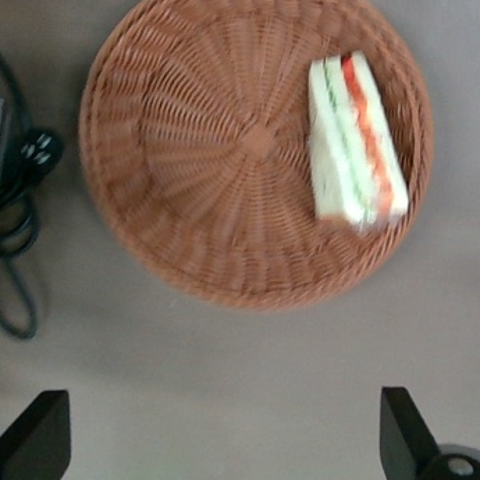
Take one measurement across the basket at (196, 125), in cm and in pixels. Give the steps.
Actual size: about 28.8 cm
Edges: (81, 135), (432, 135)
Size in the image = 432 - 81 = 351 px
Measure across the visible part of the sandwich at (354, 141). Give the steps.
Actual size: about 6.6 cm
Edges: (311, 151), (390, 134)
Size in the image = sqrt((390 - 311)^2 + (151 - 134)^2) = 81 px
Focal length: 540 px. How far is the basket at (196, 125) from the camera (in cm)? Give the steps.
Distance from the camera = focal length * actual size / size in the image = 540 * 28.8 / 351 = 44.3 cm
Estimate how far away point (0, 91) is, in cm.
48.9
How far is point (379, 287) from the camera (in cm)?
53.3
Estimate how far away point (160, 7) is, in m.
0.42
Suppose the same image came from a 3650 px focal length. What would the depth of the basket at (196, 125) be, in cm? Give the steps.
Distance from the camera = focal length * actual size / size in the image = 3650 * 28.8 / 351 = 299.5 cm
